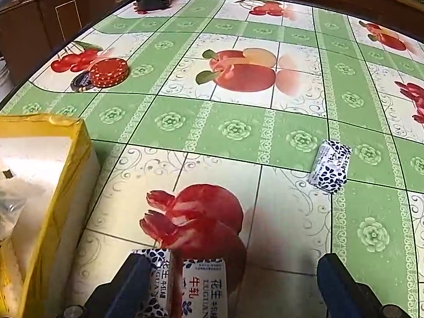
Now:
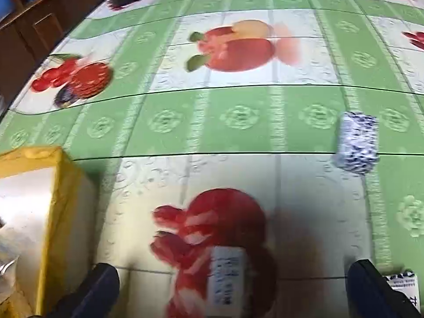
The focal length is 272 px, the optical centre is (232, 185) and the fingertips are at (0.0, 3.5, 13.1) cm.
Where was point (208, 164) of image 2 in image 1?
[201, 163]
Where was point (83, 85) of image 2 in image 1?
[101, 75]
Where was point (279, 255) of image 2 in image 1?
[250, 246]
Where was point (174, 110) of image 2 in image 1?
[179, 113]
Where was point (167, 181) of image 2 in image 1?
[163, 170]
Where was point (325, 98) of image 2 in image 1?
[311, 126]
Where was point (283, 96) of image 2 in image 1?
[275, 119]
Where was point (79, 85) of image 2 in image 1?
[97, 75]
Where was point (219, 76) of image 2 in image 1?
[223, 92]
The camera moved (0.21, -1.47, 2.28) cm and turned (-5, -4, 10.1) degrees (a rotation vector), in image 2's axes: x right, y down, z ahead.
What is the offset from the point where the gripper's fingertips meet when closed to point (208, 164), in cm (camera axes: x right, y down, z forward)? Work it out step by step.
Same point in image 1: (201, 163)
Lens distortion: small
With the camera's turn undone = (201, 163) rotated by (5, 4, -10.1) degrees = (214, 143)
Disparity in y = 143 - 164 = -21 px
Pixels from centre = 143 - 185 = -42 px
Depth = (focal length * move down - pixels from centre * move ahead) / disparity = (272 * (-1.47) - (-42) * 2.28) / (-21) = (-399.84 - (-95.76)) / (-21) = -304.08 / (-21) = 14.5 cm
Right of the camera = (x - centre x) * depth / focal length = (208 - 232) * 14.5 / 272 = -1.3 cm
Down from the camera = (y - centre y) * depth / focal length = (164 - 185) * 14.5 / 272 = -1.1 cm
From the fingertips = (right, down, depth) - fingertips = (-1.3, -1.1, 14.5) - (0.0, 3.5, 13.1) = (-1.3, -4.6, 1.4) cm
Would closing now pinch that exact spot? no
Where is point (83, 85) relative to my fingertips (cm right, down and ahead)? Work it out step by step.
Same point in image 1: (101, 75)
Lens distortion: too large to triangulate
Depth by eye ≈ 19.2 cm
Right of the camera ≈ -12.5 cm
Down from the camera ≈ -8.4 cm
From the fingertips = (right, down, depth) - fingertips = (-12.5, -8.4, 19.2) - (0.0, 3.5, 13.1) = (-12.5, -11.9, 6.1) cm
Would closing now pinch that exact spot? no
